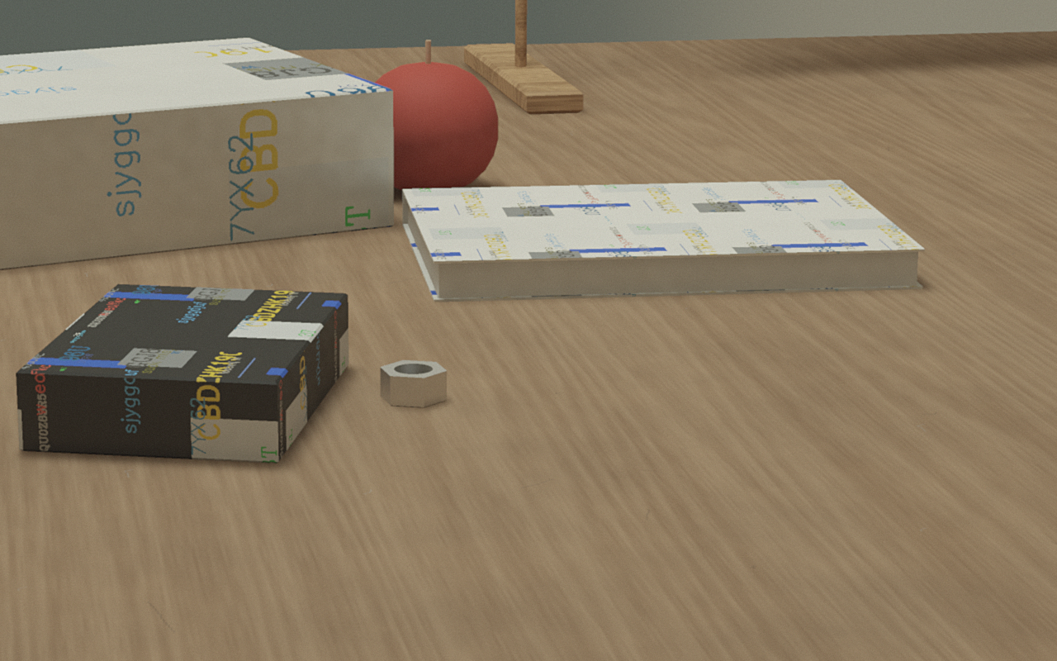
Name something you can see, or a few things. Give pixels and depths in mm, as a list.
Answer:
- nut [413,383]: 847 mm
- book [654,240]: 1010 mm

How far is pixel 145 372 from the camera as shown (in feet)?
2.60

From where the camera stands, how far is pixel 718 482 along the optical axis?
0.78 m

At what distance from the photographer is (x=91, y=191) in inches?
40.60

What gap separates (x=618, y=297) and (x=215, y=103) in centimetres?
18.7

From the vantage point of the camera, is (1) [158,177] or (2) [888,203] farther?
(2) [888,203]

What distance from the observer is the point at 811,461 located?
0.80m

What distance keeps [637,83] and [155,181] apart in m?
0.46

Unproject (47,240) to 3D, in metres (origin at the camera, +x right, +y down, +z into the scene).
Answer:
(-0.188, -0.035, 1.027)

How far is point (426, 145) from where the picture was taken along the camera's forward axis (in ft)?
3.71

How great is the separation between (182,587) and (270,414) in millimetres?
107

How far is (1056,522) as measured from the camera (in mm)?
746

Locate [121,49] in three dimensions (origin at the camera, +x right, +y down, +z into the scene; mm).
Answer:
(-182, -126, 1176)

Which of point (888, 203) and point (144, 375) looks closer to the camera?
point (144, 375)

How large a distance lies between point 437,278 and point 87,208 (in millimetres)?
150

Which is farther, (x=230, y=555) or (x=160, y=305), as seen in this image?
(x=160, y=305)

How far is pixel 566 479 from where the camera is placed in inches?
30.68

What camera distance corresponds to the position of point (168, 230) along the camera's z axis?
1.05m
